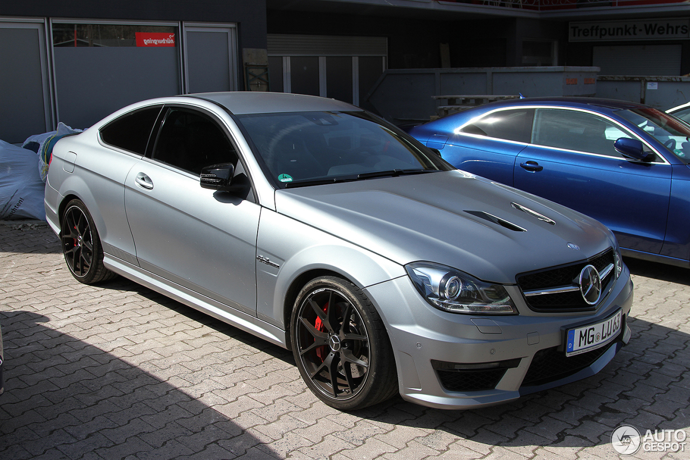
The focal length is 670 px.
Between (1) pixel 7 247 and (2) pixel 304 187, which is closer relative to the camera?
(2) pixel 304 187

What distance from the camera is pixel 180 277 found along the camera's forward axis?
445 centimetres

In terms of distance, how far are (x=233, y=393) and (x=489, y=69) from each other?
13.9 meters

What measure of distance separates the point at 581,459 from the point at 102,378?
8.82 feet

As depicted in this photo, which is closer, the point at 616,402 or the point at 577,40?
the point at 616,402

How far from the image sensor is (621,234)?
5836 mm

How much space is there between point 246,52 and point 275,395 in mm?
10260

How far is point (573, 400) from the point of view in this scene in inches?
147

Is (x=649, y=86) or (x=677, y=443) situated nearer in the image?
(x=677, y=443)

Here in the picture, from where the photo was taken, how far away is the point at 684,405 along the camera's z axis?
365 centimetres

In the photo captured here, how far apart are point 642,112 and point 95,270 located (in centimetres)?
516

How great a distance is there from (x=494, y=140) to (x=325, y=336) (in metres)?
3.92

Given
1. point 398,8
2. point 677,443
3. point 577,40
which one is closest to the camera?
point 677,443

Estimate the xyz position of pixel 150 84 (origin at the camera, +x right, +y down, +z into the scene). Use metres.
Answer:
(-3.55, -2.64, 12.18)

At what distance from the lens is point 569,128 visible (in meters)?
6.39

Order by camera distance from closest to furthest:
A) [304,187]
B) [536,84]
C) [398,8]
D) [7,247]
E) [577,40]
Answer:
1. [304,187]
2. [7,247]
3. [536,84]
4. [398,8]
5. [577,40]

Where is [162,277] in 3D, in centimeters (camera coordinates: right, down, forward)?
(-127, 33, 466)

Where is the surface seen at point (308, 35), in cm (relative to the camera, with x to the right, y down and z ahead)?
(-99, -530, 1823)

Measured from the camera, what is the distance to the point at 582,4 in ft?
73.9

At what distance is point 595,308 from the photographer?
3.50 metres

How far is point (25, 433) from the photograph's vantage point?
11.0 ft

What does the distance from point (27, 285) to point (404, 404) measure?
12.3ft

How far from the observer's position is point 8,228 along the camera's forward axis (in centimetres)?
796
